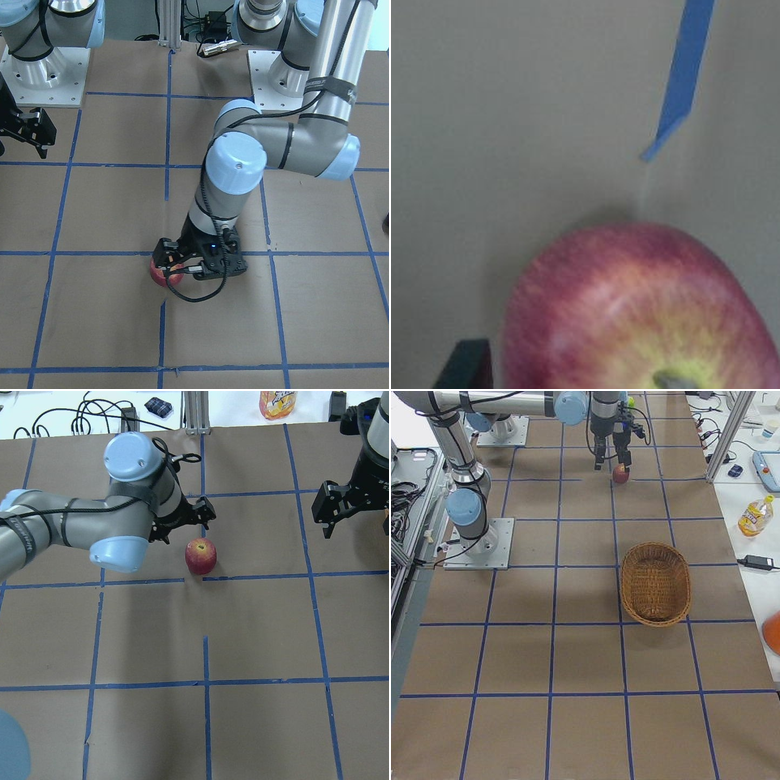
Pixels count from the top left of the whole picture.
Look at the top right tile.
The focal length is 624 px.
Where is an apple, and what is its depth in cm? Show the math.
Location: (640, 341)
Endpoints: (503, 335), (769, 335)
Size in the image = 769 - 503 = 266 px
Real size: about 6.7 cm
Depth = focal length * real size / size in the image = 624 * 6.7 / 266 = 15.7 cm
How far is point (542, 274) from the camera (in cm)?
16.2
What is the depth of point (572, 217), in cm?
20.2
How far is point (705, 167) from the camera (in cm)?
21.2
